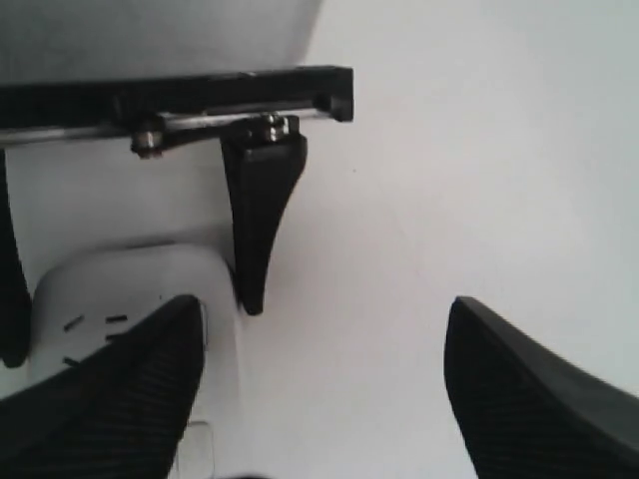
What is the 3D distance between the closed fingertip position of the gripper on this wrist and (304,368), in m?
0.081

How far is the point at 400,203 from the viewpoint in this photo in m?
0.225

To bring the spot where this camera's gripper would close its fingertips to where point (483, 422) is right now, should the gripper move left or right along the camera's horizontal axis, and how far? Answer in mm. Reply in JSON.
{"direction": "right", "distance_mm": 31}

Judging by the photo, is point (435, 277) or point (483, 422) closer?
point (483, 422)

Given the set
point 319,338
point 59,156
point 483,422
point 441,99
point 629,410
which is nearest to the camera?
point 629,410

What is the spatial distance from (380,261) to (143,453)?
0.143 m

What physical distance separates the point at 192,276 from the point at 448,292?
107 millimetres

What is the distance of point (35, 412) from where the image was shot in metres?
0.066

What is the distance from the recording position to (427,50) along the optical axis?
0.846 feet

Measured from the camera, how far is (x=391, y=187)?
0.228m

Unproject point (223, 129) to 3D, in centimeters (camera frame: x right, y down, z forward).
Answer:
(-3.0, -2.8, 15.5)

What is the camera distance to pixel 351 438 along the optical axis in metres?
0.189

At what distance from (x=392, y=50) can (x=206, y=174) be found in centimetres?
11.6

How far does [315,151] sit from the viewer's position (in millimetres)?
232

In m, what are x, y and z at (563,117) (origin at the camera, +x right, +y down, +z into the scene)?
(0.122, -0.051, 0.248)

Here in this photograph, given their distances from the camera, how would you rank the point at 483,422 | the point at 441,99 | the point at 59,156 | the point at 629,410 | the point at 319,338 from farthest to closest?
the point at 441,99 > the point at 59,156 > the point at 319,338 > the point at 483,422 > the point at 629,410

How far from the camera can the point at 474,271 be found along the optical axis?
0.215 metres

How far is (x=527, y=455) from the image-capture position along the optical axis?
0.079 metres

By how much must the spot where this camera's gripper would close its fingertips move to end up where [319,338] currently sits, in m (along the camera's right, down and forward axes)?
(-0.001, 0.015, 0.081)

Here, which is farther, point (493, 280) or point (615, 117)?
point (615, 117)

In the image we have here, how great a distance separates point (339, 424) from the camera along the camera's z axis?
0.624 feet

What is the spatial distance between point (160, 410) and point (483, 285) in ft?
0.515

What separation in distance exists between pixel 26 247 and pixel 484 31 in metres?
0.246

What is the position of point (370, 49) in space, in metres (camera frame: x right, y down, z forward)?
(0.027, -0.088, 0.255)

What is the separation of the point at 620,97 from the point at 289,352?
21.1cm

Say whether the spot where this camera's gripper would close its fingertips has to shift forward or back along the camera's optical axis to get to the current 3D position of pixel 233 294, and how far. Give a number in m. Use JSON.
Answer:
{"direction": "forward", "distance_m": 0.063}

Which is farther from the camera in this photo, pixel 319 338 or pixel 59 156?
pixel 59 156
